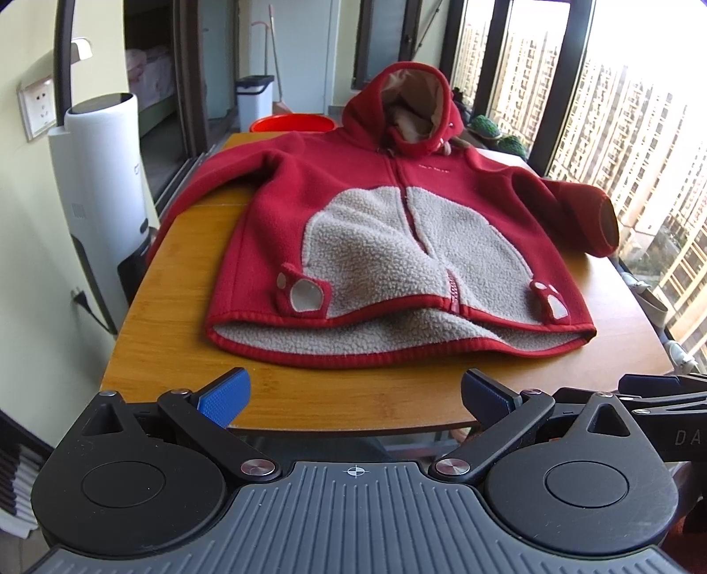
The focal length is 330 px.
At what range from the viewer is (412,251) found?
26.1 cm

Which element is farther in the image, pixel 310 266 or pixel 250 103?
pixel 250 103

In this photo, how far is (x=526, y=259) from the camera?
318mm

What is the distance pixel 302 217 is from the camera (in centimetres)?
31.4

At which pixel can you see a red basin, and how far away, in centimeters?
(292, 122), 130.2 centimeters

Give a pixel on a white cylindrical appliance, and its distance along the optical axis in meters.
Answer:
(104, 177), 0.335 meters

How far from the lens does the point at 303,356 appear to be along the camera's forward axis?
0.23 metres

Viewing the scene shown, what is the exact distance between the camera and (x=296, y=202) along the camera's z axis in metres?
0.35

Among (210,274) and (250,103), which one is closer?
(210,274)

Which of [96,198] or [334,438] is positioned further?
[96,198]

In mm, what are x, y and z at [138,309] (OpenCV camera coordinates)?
(-193, 17, 250)

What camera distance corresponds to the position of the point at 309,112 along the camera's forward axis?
7.700ft

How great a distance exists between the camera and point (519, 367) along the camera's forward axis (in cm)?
24.5

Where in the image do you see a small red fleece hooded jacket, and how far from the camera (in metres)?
[354,212], 0.334 metres

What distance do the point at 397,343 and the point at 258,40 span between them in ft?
8.33

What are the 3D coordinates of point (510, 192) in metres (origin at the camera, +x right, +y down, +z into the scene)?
(0.207, -0.129, 0.393)

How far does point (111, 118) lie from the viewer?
290 mm

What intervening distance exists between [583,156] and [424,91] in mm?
1051

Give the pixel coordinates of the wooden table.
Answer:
(186, 336)

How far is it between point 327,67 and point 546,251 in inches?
96.21

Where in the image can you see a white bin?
(254, 100)

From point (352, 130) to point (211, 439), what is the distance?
523mm
